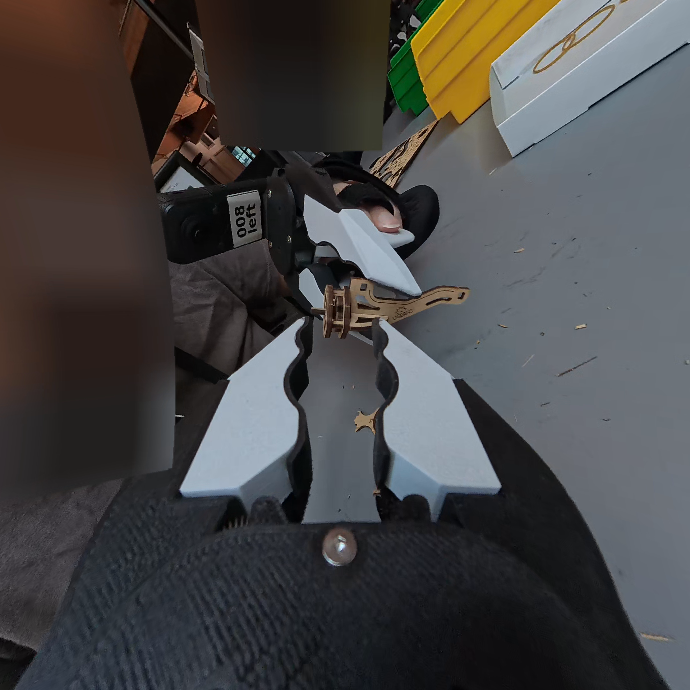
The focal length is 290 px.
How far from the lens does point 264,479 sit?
0.066m

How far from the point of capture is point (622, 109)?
20.6cm

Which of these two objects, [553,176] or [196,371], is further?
[196,371]

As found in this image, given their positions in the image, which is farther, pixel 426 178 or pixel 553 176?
pixel 426 178

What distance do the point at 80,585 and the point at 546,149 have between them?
356 mm

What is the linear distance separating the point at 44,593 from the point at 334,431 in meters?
0.203

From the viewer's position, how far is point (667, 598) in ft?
0.289

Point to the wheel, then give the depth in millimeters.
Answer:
(336, 309), 156 millimeters

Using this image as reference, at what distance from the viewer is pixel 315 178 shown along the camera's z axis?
0.174m

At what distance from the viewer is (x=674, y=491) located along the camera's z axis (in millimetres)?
98

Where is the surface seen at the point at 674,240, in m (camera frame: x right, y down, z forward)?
(0.158, -0.050, 0.139)

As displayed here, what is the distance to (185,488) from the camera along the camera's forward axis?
63 millimetres

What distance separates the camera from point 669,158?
16.2 cm

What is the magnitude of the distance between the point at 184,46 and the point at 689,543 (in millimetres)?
2002

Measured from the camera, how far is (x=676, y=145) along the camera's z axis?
0.163 metres

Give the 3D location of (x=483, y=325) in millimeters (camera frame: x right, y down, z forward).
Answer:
(93, -13, 193)

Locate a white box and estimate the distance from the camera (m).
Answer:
[578, 74], 0.218 m

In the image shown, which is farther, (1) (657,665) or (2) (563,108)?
(2) (563,108)

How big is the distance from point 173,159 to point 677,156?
0.898 metres
